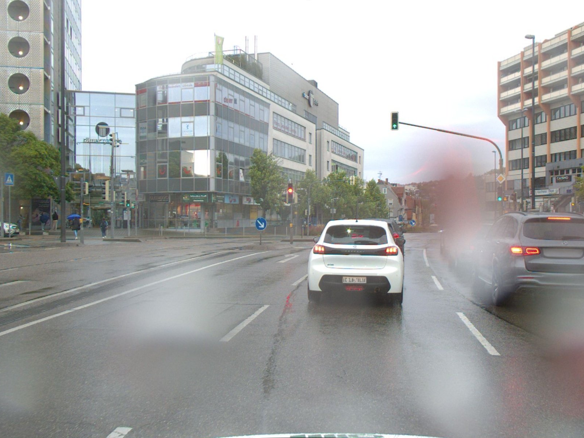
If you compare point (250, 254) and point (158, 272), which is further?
point (250, 254)

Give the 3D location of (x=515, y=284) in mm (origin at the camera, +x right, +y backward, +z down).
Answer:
(3658, -9550, 1016)

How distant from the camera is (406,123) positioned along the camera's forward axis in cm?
3307

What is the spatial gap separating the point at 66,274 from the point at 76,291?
2956 millimetres

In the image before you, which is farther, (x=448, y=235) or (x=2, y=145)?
(x=2, y=145)

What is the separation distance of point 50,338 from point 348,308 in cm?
469

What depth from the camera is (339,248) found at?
991cm

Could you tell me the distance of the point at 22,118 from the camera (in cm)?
6258

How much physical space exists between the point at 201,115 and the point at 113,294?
54851 millimetres

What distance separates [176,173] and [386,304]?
69.3 m

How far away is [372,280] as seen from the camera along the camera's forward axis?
9.59 m

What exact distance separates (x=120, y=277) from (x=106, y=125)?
6386cm

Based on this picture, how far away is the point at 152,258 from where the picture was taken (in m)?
19.7

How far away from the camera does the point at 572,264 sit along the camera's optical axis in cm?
951

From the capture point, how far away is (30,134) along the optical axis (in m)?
54.7

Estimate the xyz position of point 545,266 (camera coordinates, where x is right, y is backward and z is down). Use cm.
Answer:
(415, -958, 75)

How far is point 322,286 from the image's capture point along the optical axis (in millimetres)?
9917

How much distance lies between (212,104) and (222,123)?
269 centimetres

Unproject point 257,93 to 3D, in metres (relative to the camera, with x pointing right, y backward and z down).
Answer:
(-4.51, -75.96, -15.43)

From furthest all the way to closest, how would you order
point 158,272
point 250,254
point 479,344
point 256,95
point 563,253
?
point 256,95
point 250,254
point 158,272
point 563,253
point 479,344

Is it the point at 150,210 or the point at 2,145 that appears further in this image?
the point at 150,210

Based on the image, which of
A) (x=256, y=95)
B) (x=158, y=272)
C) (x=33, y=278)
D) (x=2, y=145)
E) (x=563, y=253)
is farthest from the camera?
(x=256, y=95)

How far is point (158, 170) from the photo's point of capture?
6610 cm
